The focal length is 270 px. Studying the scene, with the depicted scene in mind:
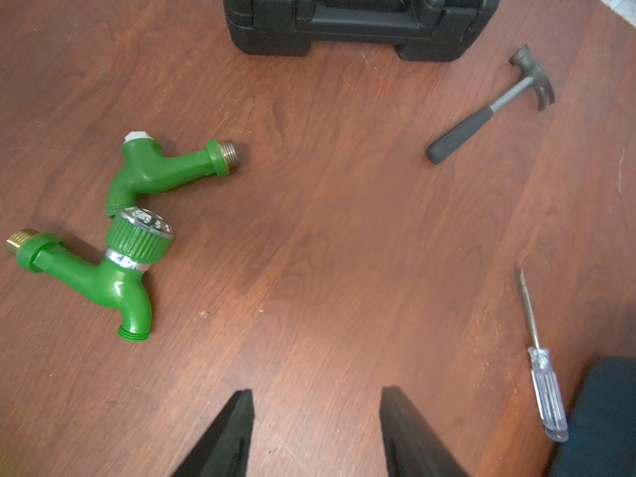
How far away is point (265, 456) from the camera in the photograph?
21.2 centimetres

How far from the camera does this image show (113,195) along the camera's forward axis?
0.208 m

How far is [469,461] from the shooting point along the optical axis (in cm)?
23.3

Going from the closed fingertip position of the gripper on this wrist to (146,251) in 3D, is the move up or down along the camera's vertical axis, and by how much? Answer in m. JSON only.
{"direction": "up", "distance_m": 0.043}

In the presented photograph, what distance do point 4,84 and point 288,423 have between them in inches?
13.89

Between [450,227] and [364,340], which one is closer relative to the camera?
[364,340]

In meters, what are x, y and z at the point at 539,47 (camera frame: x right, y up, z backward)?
(0.263, 0.213, -0.316)

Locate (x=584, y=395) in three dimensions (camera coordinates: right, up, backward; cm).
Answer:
(25.1, -13.8, -24.6)

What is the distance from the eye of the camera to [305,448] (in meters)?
0.217

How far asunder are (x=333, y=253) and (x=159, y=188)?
0.498 ft

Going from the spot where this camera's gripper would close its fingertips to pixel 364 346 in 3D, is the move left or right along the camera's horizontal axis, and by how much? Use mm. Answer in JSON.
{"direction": "right", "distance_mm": 40}

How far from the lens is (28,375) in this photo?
0.651 ft

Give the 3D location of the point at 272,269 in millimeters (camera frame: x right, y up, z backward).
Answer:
(-40, -25, -233)

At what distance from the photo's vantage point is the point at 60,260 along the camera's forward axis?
0.632 ft

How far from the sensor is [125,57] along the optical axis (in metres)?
0.241

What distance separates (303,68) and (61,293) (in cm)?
27.5

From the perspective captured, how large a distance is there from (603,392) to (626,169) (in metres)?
0.243

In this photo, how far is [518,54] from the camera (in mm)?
291

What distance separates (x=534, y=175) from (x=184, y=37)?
0.378 meters

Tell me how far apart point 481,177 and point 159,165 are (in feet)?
0.993

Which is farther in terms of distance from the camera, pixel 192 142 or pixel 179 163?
pixel 192 142

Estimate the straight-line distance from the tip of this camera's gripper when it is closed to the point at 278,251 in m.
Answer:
0.152

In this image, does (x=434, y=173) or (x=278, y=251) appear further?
(x=434, y=173)

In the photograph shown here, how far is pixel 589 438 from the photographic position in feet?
0.732

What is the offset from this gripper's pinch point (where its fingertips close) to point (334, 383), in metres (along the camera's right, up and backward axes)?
(0.013, -0.065, -0.133)
